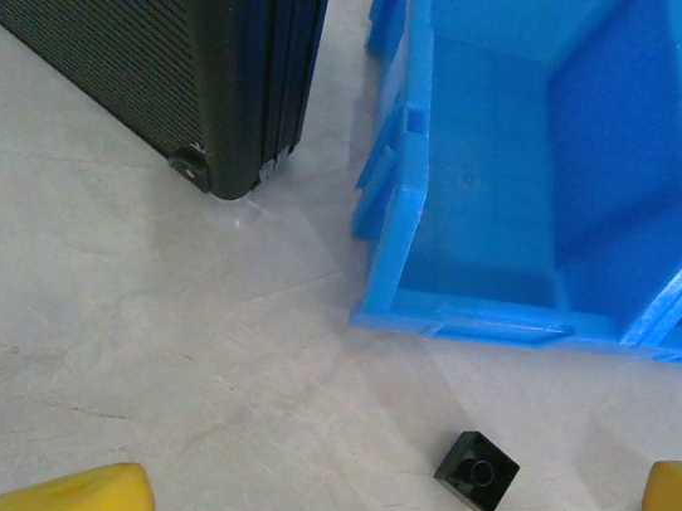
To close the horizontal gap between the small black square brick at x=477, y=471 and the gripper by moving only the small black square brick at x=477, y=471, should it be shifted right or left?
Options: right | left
left
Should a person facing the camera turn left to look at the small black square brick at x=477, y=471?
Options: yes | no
yes
